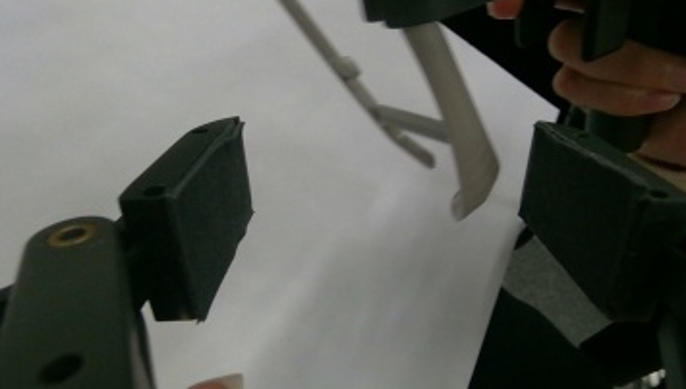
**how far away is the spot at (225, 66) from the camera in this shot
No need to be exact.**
30cm.

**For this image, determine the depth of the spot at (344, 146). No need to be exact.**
31cm.

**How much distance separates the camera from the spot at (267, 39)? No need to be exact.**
34cm.

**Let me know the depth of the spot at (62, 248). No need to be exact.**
7cm.

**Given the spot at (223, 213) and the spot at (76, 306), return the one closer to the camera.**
The spot at (76, 306).

